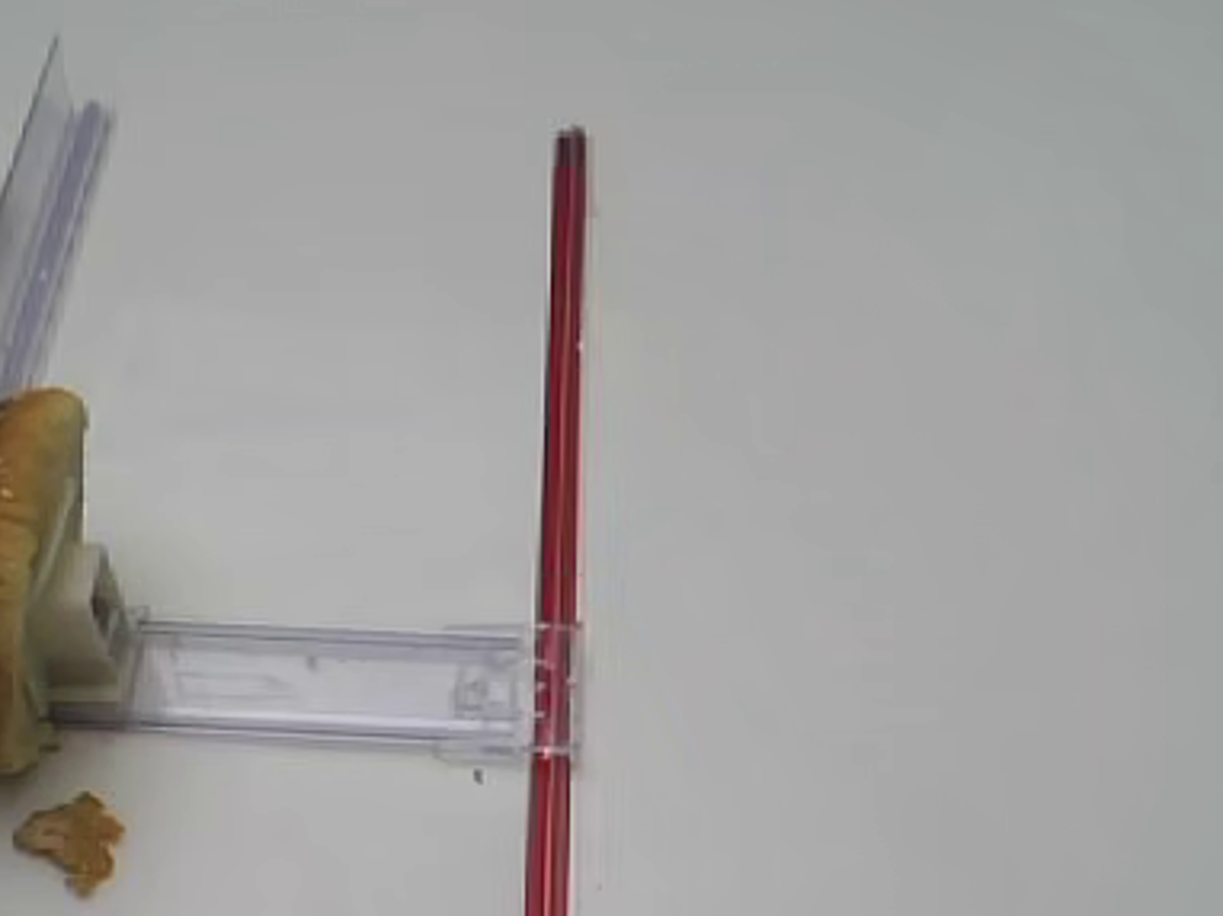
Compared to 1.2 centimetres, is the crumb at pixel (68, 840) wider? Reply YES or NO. YES
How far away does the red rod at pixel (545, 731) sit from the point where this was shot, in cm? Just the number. 39.6
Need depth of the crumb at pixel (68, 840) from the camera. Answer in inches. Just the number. 14.8
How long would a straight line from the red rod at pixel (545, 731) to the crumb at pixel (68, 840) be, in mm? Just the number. 121
